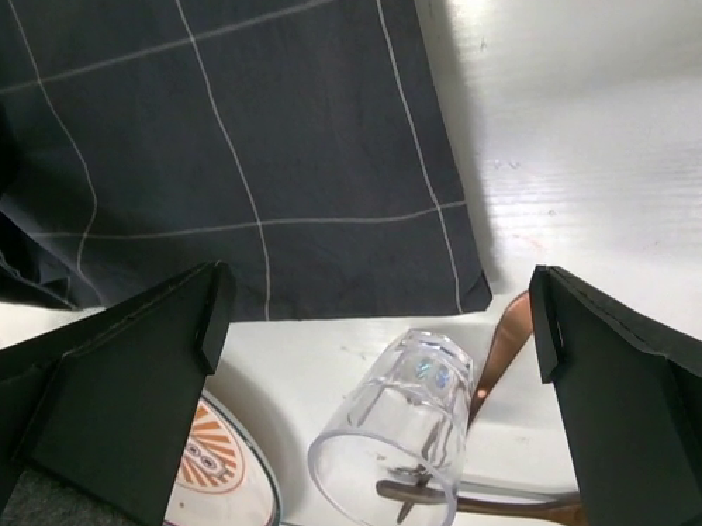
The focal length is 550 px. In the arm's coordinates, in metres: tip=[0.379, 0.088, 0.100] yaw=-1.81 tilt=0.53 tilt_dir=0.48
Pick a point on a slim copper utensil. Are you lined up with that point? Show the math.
Slim copper utensil: at (515, 328)
Going straight down, the gripper lands at: (459, 167)
Gap right in the picture ≈ 0.028 m
Gap up in the picture ≈ -0.077 m
Picture right, in the arm's axes = (cos(yaw), sin(yaw)) = (cos(-1.81), sin(-1.81)) = (-0.237, -0.972)
Picture up, in the arm's axes = (-sin(yaw), cos(yaw)) = (0.972, -0.237)
Move = gap right × picture right + gap up × picture up = 0.028 × (-0.237, -0.972) + (-0.077) × (0.972, -0.237) = (-0.081, -0.009) m
Goal = tip + move = (0.379, 0.088) + (-0.081, -0.009) = (0.298, 0.079) m
Distance to move = √((-0.081)² + (-0.009)²) = 0.081 m
Lined up (within 0.02 m)? 0.081 ≥ 0.02, so no
